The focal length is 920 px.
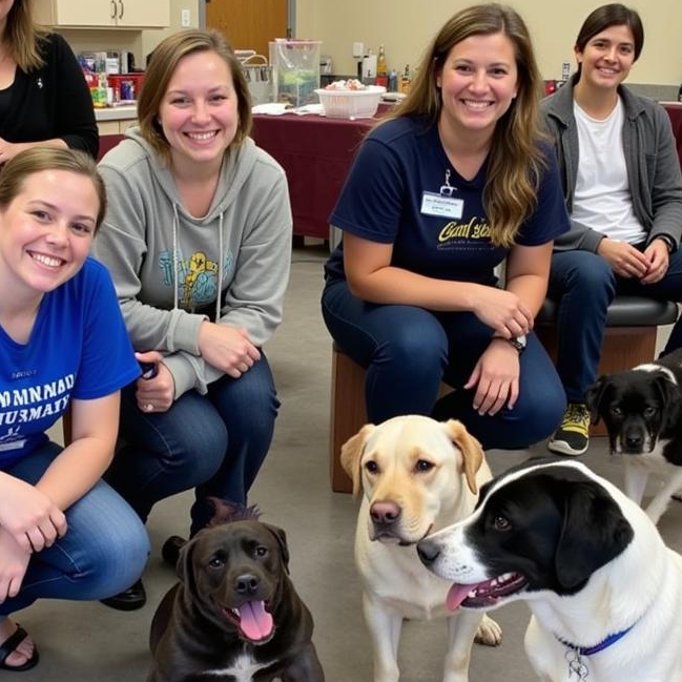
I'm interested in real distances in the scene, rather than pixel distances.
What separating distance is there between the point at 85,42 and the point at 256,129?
84.5 inches

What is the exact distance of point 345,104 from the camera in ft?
14.0

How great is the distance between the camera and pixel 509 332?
7.05 feet

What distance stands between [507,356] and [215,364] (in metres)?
0.69

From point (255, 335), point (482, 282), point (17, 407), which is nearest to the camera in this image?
point (17, 407)

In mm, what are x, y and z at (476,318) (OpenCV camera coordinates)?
(325, -52, 2225)

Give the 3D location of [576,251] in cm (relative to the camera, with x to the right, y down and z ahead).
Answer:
(67, -25, 266)

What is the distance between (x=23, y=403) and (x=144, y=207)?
0.51 metres

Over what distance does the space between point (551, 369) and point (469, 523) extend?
1037 mm

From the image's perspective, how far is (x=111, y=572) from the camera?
1.58m

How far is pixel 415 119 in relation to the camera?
2.20m

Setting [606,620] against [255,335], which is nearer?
[606,620]

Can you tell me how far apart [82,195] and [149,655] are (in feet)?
3.08

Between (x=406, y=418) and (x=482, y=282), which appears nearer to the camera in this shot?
(x=406, y=418)

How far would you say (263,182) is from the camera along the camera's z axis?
1999mm

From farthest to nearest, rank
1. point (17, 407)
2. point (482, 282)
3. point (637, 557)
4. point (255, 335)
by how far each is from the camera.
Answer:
point (482, 282) > point (255, 335) > point (17, 407) > point (637, 557)

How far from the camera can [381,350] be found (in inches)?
84.3

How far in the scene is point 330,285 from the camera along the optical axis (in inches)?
96.2

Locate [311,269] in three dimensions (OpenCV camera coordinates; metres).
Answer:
(-0.17, -0.40, 5.22)

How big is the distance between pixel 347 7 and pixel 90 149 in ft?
17.3

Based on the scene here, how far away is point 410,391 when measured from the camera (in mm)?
2129

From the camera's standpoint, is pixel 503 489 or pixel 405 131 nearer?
pixel 503 489

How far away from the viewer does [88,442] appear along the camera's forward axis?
5.34ft
